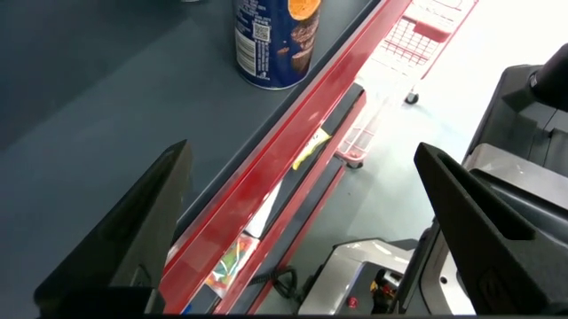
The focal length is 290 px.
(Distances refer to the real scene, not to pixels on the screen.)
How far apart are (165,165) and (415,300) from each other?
34.1cm

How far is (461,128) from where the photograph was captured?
1431 mm

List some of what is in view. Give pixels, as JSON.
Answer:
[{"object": "red wire cart", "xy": [399, 53]}]

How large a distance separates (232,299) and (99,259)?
552 millimetres

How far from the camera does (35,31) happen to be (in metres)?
0.267

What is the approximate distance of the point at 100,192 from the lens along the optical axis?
0.650 feet

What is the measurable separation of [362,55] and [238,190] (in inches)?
8.10

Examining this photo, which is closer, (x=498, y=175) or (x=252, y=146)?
(x=252, y=146)

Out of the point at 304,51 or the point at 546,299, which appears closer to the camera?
the point at 546,299

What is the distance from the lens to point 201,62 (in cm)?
25.8

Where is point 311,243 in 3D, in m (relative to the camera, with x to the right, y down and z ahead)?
(0.116, 0.304, 1.135)

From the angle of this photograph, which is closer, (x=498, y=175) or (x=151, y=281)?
(x=151, y=281)

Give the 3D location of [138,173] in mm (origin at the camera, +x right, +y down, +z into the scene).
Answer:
(-102, 6, 206)

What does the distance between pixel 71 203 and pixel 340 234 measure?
42.34 inches

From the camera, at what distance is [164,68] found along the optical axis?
25.2 centimetres

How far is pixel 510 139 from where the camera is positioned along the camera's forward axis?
413 millimetres

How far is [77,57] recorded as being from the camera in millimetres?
254

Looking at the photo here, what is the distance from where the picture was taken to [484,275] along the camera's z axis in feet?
0.276
